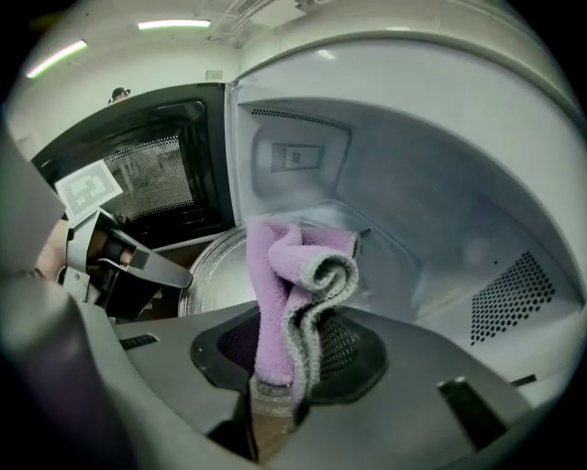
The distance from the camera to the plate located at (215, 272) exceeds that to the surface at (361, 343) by 4.9 inches.
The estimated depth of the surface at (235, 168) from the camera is 7.1 inches.
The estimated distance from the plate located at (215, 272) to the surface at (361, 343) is 7.4 inches.
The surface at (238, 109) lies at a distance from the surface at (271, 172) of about 5.0 inches.
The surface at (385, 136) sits 8.1 inches from the camera.
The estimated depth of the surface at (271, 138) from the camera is 7.8 inches.
